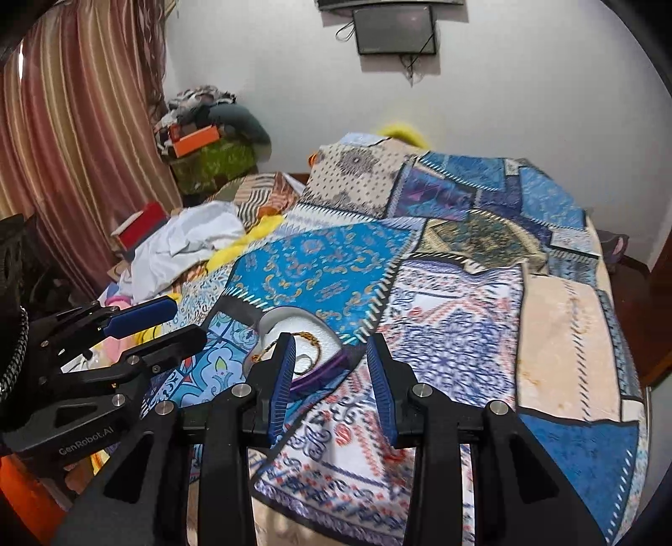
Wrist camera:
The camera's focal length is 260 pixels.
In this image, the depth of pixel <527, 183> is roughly 51.6cm.
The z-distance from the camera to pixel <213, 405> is 6.8cm.
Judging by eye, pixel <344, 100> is 121.7cm from the camera.
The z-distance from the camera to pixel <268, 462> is 15.5cm.
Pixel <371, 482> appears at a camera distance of 13.8cm.
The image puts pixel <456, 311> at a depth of 24.0cm.
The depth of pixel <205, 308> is 35.8cm.
